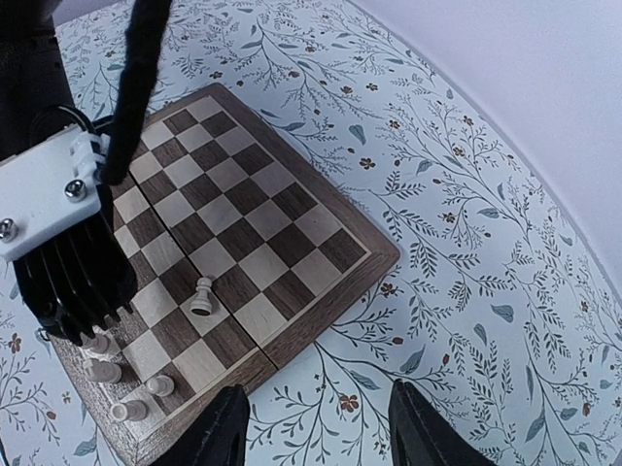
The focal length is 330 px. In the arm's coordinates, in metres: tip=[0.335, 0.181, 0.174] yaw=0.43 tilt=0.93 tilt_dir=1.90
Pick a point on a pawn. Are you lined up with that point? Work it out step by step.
Pawn: at (199, 306)
Where the gripper would land if lowered vertically: (287, 394)
Error right in the picture ≈ -0.066 m
Error up in the picture ≈ 0.061 m
Picture right, in the arm's axes = (cos(yaw), sin(yaw)) = (cos(0.43), sin(0.43)) = (0.909, 0.417)
Picture up, in the arm's axes = (-sin(yaw), cos(yaw)) = (-0.417, 0.909)
Move = error right · picture right + error up · picture up = -0.066 · (0.909, 0.417) + 0.061 · (-0.417, 0.909) = (-0.085, 0.028) m
Target = tip + move = (0.335, 0.181) + (-0.085, 0.028) = (0.250, 0.209) m
Distance to move = √((-0.085)² + 0.028²) = 0.089 m
Lined up (within 0.02 m)? 0.089 ≥ 0.02, so no
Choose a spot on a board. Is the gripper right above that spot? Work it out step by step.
Board: at (221, 203)
Where the gripper would land if lowered vertically: (287, 394)
Error right in the picture ≈ -0.062 m
Error up in the picture ≈ 0.156 m
Picture right, in the arm's axes = (cos(yaw), sin(yaw)) = (cos(0.43), sin(0.43)) = (0.909, 0.417)
Picture up, in the arm's axes = (-sin(yaw), cos(yaw)) = (-0.417, 0.909)
Move = error right · picture right + error up · picture up = -0.062 · (0.909, 0.417) + 0.156 · (-0.417, 0.909) = (-0.121, 0.116) m
Target = tip + move = (0.335, 0.181) + (-0.121, 0.116) = (0.214, 0.297) m
Distance to move = √((-0.121)² + 0.116²) = 0.168 m
Lined up (within 0.02 m)? 0.168 ≥ 0.02, so no
